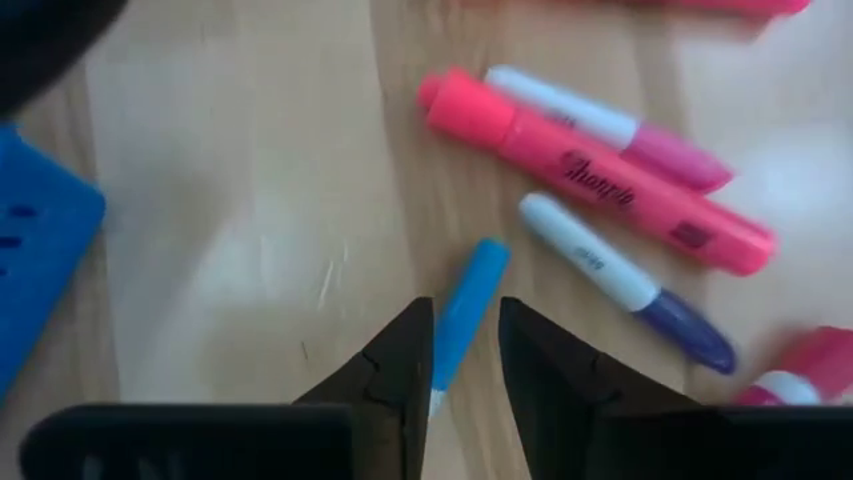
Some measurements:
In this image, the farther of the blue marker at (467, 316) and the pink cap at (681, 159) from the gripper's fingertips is the pink cap.
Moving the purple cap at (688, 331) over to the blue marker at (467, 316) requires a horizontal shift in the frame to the left.
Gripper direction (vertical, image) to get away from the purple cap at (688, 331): up.
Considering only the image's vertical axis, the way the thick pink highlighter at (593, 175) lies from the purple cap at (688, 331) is up.
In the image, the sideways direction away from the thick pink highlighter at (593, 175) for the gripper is left.
